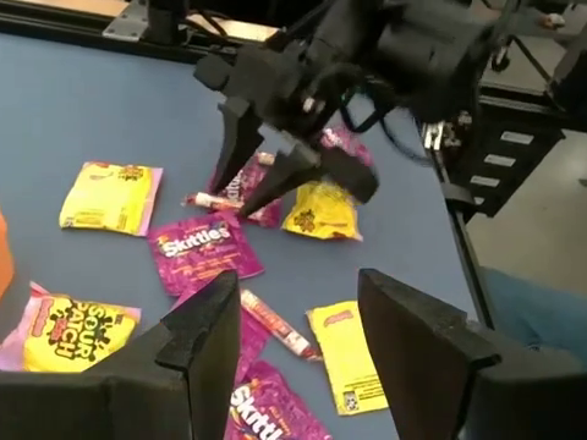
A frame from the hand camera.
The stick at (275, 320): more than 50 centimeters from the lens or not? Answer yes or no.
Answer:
No
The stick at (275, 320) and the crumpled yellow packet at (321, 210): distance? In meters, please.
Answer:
Straight line: 0.121 meters.
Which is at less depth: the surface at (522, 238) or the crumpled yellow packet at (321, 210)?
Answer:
the crumpled yellow packet at (321, 210)
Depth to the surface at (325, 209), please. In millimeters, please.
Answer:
376 millimeters, roughly.
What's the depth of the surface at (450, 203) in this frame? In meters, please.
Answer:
Approximately 0.446 meters.
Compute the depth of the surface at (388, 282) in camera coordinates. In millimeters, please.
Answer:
Somewhere near 94 millimeters.
